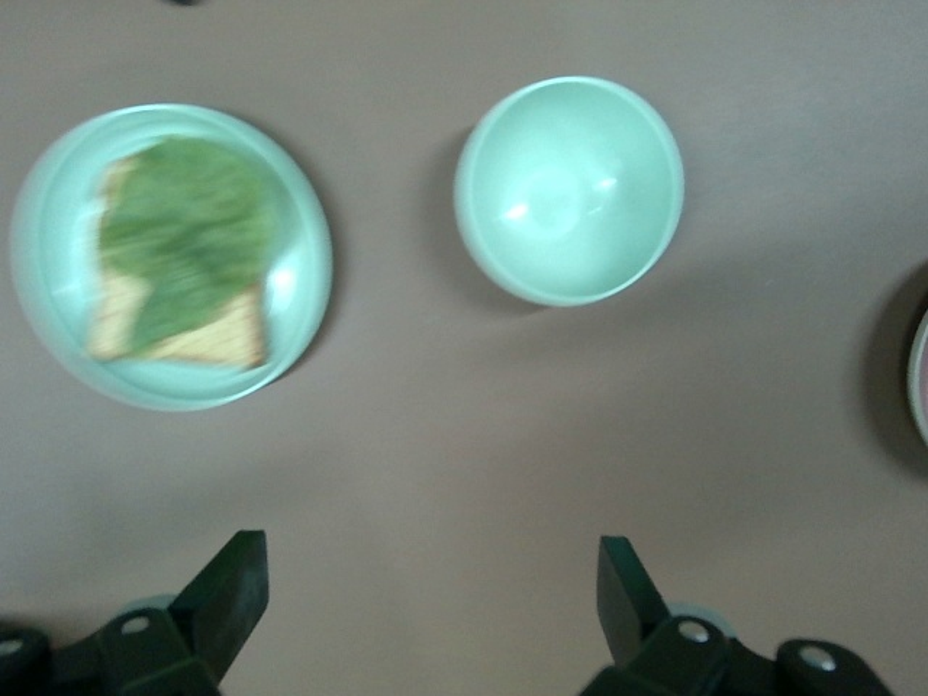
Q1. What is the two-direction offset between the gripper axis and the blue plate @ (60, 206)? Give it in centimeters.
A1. 26.6 cm left, 14.3 cm up

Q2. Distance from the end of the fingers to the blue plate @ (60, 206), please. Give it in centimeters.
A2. 37.7 cm

